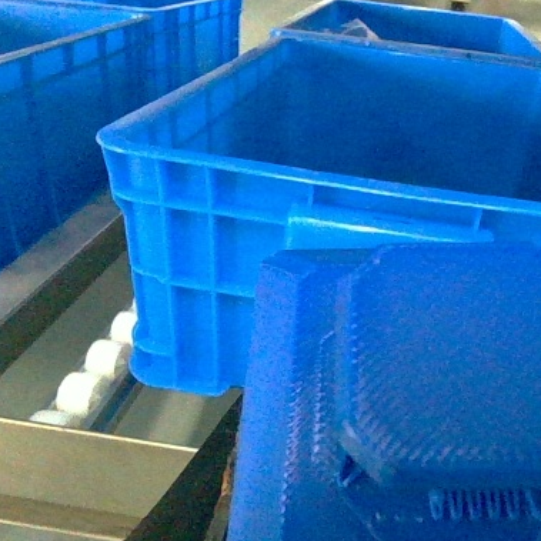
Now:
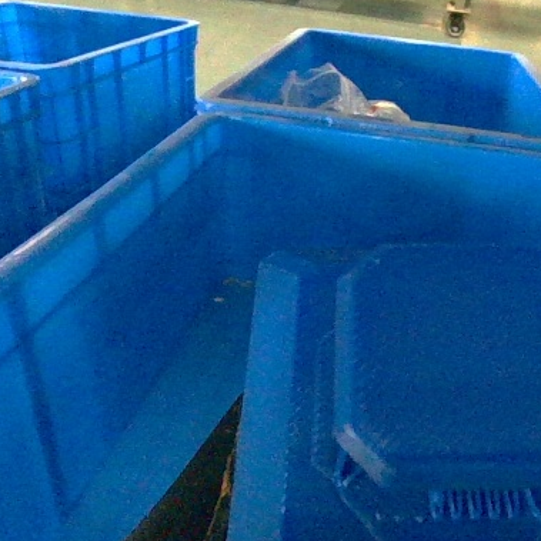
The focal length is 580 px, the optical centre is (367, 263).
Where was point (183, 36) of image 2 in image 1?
[233, 2]
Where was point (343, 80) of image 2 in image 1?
[368, 32]
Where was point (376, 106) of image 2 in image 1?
hidden
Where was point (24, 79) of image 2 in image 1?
[140, 15]
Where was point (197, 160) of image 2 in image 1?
[276, 64]
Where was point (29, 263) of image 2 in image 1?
[210, 81]
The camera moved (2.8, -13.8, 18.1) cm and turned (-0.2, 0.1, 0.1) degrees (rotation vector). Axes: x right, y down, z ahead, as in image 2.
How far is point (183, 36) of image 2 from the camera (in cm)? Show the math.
In image 1: (233, 2)
Lens distortion: small
With the camera's turn undone = (233, 2) rotated by (0.2, -0.1, -0.1) degrees = (231, 0)
Shift in x = 231 - 183 = 48 px
Pixels from centre = 231 - 367 = -136 px
Depth = (focal length · move right - pixels from centre · move ahead) / shift = (580 · 2.8 - (-136) · 18.1) / 48 = (1624 - (-2461.6)) / 48 = 4085.6 / 48 = 85.1 cm
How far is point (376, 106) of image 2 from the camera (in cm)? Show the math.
In image 1: hidden, so can't triangulate
Depth by eye ≈ 82.1 cm
